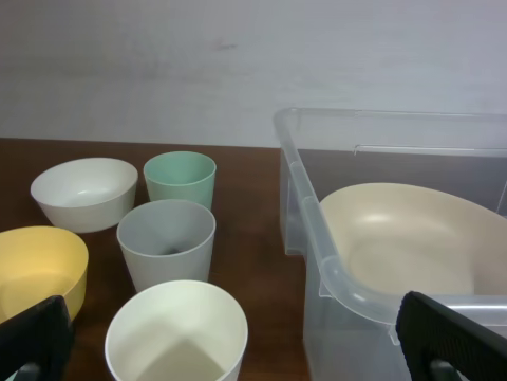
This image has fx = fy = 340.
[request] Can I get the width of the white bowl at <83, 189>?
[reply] About 112 millimetres
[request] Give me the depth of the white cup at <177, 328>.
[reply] About 232 millimetres
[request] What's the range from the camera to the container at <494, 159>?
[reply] About 399 millimetres
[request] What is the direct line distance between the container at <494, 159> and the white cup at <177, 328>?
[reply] About 402 millimetres
